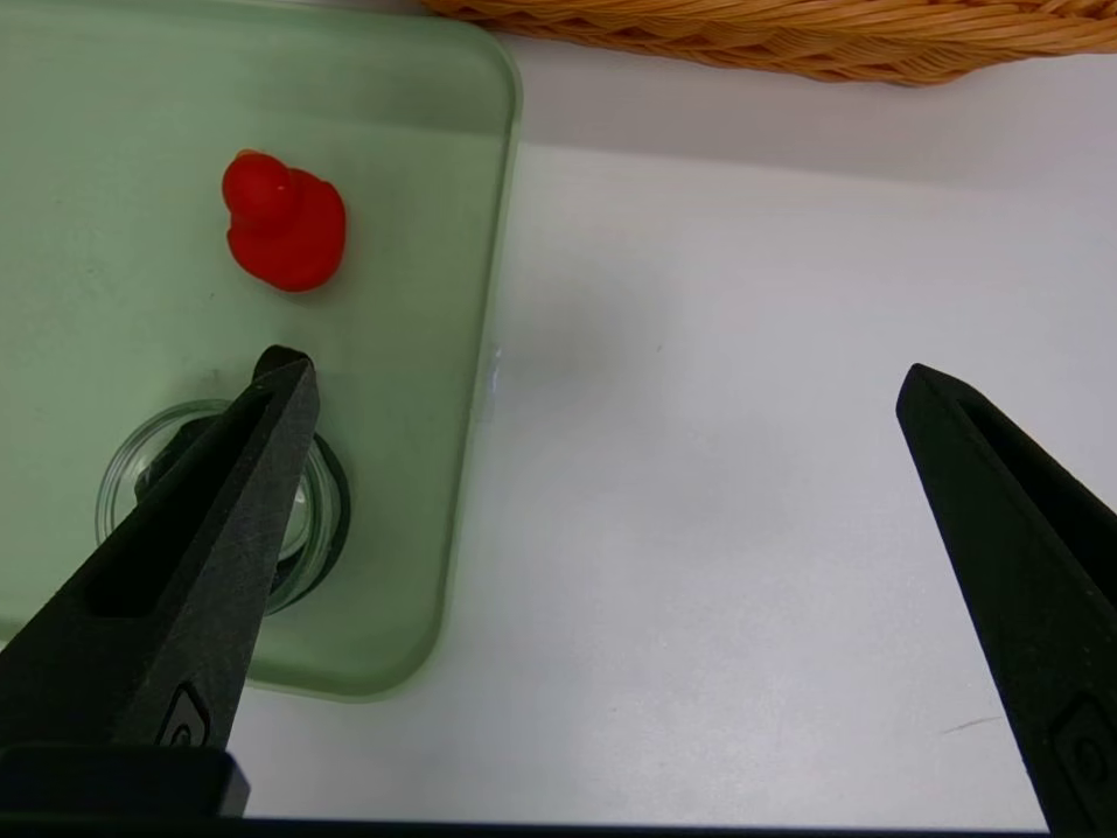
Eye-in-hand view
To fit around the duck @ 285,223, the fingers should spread 1.8 inches.
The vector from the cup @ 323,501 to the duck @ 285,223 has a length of 4.1 inches.
